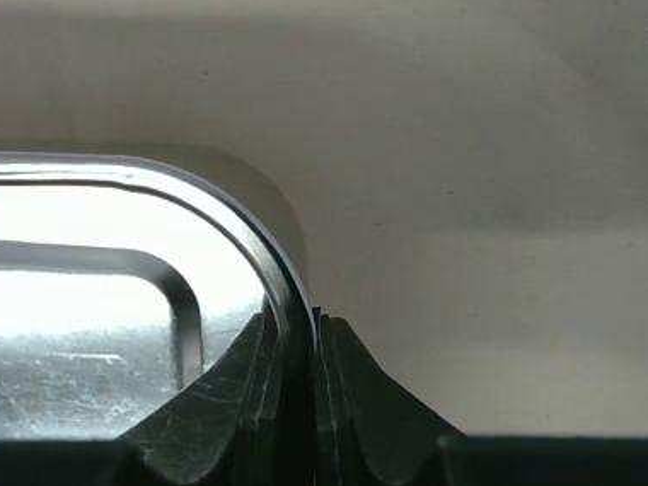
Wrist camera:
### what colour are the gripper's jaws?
the gripper's jaws are black.

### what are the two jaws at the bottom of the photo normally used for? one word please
gripping

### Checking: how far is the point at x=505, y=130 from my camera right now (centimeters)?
approx. 14.0 cm

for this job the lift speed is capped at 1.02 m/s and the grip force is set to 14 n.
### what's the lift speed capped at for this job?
the lift speed is capped at 1.02 m/s.

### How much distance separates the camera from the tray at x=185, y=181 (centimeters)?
approx. 13.5 cm

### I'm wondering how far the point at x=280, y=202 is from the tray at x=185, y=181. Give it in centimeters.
approx. 2.9 cm

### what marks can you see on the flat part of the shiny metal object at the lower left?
it has light scratches and scuffs on it.

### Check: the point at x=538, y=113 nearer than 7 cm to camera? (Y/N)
N

